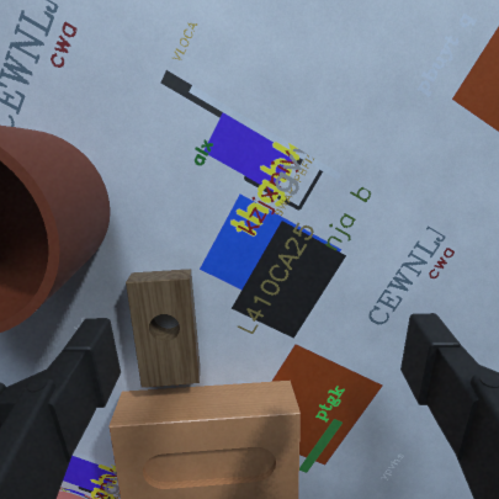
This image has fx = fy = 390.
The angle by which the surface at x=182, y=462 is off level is 0°.
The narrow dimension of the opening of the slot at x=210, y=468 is 1 inch.
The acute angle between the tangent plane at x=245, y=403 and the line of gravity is 0°.
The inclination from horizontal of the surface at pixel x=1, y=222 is 0°.
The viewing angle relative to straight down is 16°.
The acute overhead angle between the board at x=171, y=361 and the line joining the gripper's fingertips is 89°.
